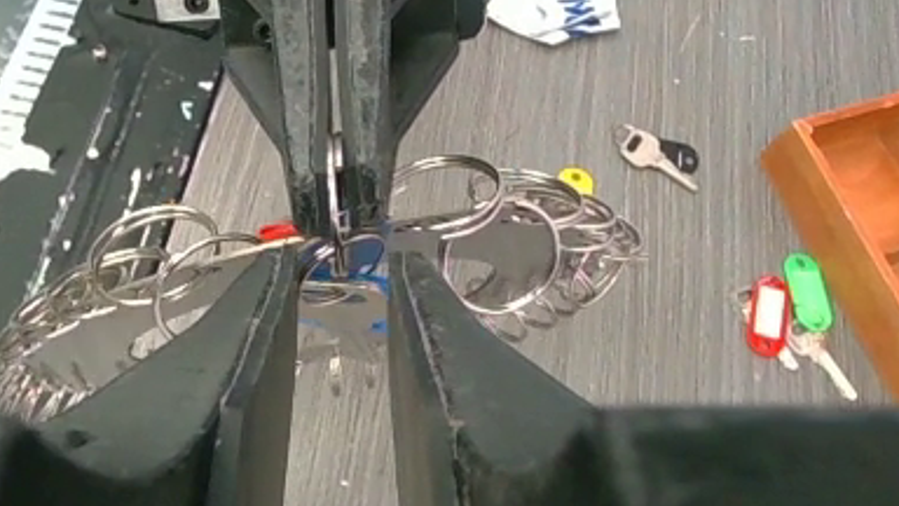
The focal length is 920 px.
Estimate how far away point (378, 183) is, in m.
0.145
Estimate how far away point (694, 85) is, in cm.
60.8
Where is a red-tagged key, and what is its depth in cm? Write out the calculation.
Position in the image: (771, 291)
Endpoints: (763, 357), (774, 278)
Apparent span = sqrt((774 - 763)^2 + (357 - 278)^2) = 80 px
Real span: about 4.8 cm
Distance from the camera = focal length * real span / apparent span = 920 * 4.8 / 80 = 55.2 cm
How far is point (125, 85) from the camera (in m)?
0.573
